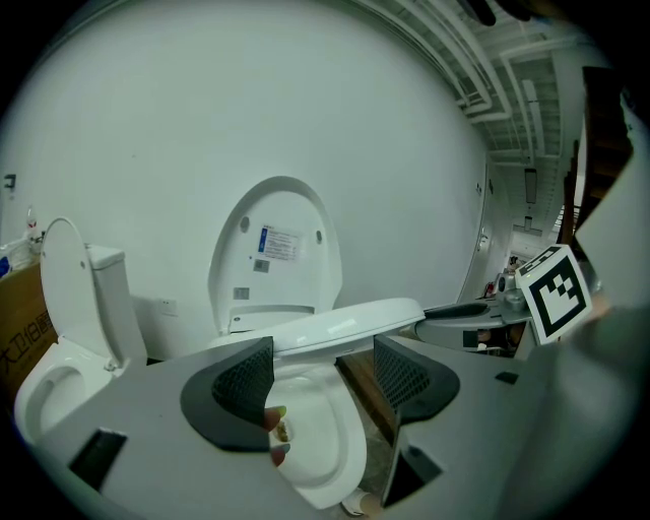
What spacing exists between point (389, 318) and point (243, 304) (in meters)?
0.468

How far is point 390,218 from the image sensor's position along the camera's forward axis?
2.551ft

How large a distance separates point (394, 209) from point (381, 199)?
111 millimetres

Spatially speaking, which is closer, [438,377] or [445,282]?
[438,377]

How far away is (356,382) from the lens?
728 millimetres

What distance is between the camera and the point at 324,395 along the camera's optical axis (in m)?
0.412

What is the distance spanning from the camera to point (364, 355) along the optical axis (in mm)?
934

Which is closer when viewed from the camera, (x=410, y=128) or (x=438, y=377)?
(x=438, y=377)

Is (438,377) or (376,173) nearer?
(438,377)

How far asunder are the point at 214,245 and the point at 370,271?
71.5 centimetres

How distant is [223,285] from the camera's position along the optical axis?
0.418 m

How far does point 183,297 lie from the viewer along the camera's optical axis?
493 mm

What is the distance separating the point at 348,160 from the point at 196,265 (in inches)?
30.55

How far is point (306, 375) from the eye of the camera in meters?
0.458

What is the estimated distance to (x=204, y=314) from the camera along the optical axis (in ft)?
1.779

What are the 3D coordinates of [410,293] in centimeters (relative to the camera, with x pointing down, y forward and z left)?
(23.7, 101.2, -64.1)

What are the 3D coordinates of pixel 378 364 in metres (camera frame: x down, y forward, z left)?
(0.064, 0.080, -0.034)
